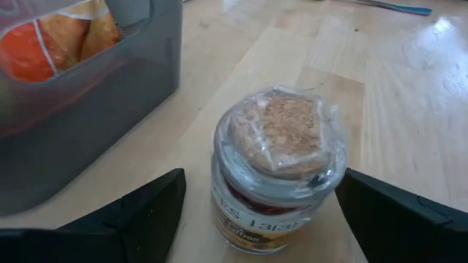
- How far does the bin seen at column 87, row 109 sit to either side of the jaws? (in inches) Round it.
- 3 in to the left
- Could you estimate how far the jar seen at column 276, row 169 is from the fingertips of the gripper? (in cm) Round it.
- 6 cm
